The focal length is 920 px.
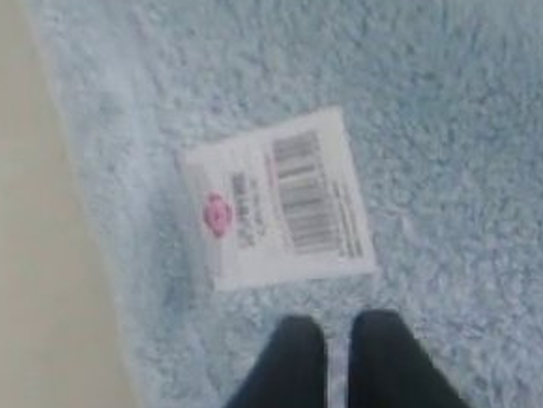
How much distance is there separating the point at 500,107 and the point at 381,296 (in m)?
0.045

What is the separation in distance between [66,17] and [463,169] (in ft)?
0.301

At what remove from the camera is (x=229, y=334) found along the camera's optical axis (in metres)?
0.192

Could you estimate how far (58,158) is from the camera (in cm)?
20.4

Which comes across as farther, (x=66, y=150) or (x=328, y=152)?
(x=66, y=150)

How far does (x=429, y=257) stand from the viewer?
0.606ft

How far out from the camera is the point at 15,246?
208mm

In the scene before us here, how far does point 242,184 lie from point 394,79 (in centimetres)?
3.8

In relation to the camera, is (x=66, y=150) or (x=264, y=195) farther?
(x=66, y=150)

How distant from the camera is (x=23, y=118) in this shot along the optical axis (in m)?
0.206

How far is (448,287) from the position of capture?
18.4 centimetres

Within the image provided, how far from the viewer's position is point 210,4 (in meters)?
0.195

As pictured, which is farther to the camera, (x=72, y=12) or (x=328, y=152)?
(x=72, y=12)

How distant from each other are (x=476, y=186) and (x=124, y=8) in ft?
0.276

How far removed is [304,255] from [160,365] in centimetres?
4.3

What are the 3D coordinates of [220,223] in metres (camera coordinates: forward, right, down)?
(0.187, -0.010, 0.004)

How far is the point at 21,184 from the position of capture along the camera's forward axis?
0.679 feet

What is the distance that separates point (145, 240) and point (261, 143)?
0.115 ft

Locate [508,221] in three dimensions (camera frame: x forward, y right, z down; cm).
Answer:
(18.1, 4.7, 0.4)

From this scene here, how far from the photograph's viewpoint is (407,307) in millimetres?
185

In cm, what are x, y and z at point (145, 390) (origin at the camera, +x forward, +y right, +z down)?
(19.8, -2.6, 3.9)
